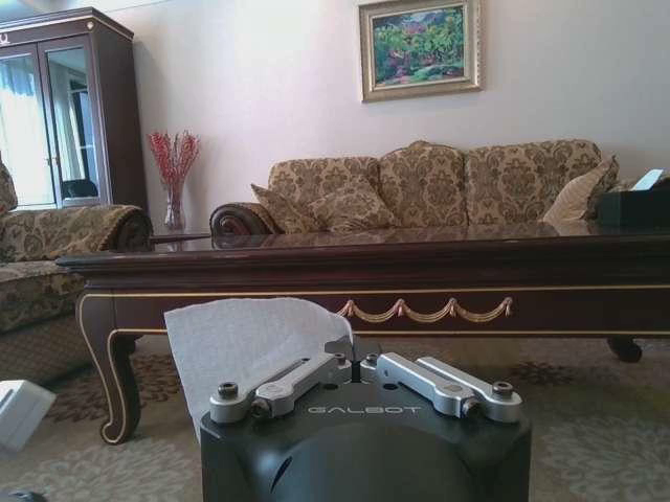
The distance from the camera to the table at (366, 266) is 0.877 m.
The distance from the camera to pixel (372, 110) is 2.863 m.
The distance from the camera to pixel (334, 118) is 2.922 m.
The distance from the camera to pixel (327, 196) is 2.550 m.
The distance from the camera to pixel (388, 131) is 2.854 m.
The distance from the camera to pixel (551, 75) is 2.603 m.
